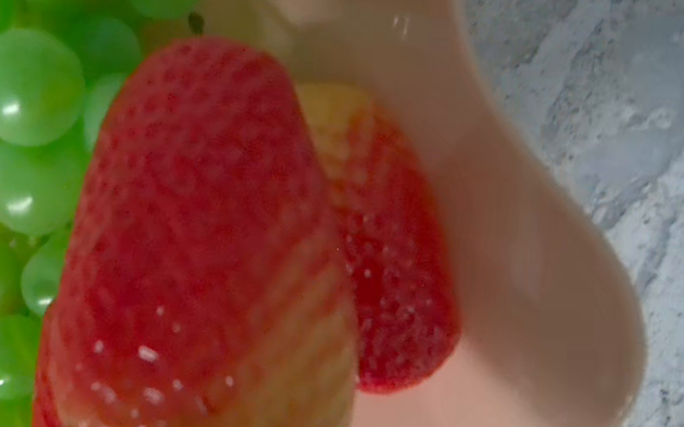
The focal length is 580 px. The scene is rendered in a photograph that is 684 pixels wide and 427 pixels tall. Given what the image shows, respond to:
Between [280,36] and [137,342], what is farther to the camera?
[280,36]

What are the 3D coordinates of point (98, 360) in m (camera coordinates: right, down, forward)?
(-0.028, 0.016, 0.063)

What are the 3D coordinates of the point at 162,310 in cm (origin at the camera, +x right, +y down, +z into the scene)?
(-2.0, 1.0, 6.4)

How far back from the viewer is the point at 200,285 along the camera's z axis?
66 millimetres

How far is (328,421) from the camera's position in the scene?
2.94 inches

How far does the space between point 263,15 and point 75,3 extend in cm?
4.2

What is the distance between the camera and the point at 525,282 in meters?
0.116

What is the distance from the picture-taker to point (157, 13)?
10.8cm

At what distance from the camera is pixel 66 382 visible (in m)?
0.065

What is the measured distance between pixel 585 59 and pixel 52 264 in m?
0.139

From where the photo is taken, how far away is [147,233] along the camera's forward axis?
0.067 m

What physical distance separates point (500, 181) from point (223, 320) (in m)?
0.067

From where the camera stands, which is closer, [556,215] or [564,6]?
[556,215]

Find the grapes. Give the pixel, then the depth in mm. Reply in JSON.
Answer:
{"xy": [25, 89], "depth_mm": 83}

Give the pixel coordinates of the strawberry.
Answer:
(202,270)

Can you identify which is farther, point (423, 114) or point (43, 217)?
point (423, 114)

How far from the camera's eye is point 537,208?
0.372 feet

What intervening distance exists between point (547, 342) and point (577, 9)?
8.7 centimetres

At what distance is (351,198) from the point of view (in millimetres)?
109
